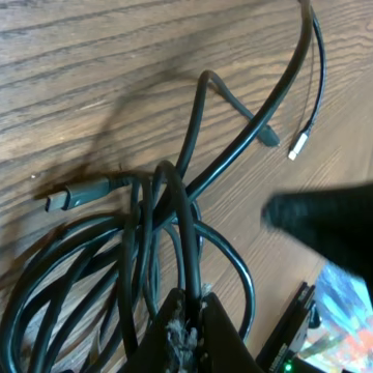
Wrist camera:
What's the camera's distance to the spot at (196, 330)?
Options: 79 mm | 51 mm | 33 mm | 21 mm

79 mm

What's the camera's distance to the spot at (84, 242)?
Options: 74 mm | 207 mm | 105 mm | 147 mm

147 mm

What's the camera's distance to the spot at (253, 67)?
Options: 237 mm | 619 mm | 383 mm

237 mm

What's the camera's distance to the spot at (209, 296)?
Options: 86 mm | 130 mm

86 mm

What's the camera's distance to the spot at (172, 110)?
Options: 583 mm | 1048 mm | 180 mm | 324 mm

180 mm

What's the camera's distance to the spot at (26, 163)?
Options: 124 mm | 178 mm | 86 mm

124 mm

